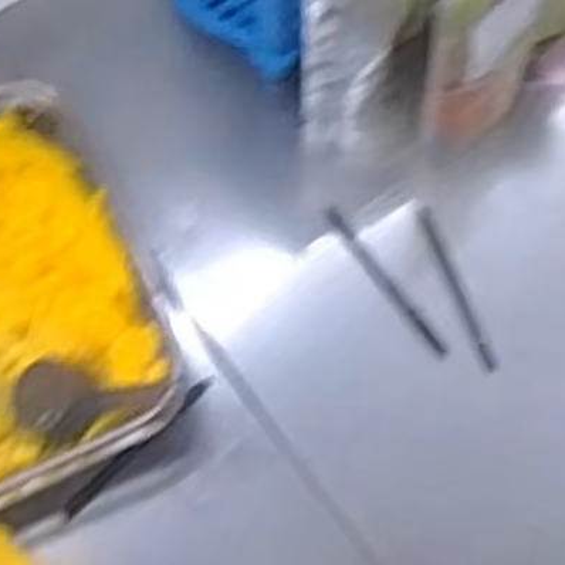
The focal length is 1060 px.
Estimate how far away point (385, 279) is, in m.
0.824
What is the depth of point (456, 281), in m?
0.823
